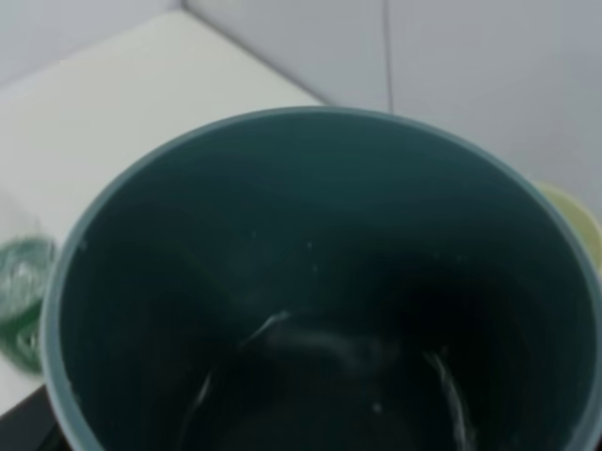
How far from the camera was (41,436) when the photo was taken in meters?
0.082

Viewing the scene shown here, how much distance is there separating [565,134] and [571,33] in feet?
0.188

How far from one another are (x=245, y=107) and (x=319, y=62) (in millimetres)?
89

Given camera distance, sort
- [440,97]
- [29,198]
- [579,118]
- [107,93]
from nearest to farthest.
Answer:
[579,118] < [440,97] < [29,198] < [107,93]

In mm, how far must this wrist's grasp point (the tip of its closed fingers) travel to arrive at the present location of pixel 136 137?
447

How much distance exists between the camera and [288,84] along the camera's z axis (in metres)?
0.541

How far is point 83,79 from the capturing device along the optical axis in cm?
58.3

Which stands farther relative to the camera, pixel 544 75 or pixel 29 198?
pixel 29 198

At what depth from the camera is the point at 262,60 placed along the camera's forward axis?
1.841 ft

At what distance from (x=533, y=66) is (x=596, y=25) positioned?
45 millimetres

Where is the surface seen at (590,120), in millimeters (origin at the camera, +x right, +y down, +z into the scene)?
(151, -56, 297)

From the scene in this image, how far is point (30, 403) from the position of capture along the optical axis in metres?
0.085

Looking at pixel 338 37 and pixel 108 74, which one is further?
pixel 108 74

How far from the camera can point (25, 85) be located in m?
0.577

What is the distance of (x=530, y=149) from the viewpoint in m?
0.341

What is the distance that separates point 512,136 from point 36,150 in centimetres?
40.5

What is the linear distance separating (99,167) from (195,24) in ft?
0.695

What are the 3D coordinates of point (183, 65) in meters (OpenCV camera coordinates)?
(-0.117, -0.167, 0.581)

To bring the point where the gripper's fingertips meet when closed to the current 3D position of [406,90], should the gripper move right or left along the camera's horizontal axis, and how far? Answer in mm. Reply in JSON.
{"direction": "right", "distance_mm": 73}

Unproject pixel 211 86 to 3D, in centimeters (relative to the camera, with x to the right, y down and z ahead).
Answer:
(-8.6, -13.9, 55.6)

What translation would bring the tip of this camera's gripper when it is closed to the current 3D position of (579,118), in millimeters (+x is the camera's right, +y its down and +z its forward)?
(143, -89, 182)

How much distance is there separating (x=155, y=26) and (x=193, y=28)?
0.140 feet

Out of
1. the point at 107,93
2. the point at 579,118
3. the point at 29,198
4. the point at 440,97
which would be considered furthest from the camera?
the point at 107,93

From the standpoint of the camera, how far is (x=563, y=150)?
321 mm

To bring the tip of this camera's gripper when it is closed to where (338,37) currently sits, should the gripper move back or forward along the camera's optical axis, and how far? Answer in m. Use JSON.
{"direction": "forward", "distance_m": 0.319}

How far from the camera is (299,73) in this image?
1.696ft
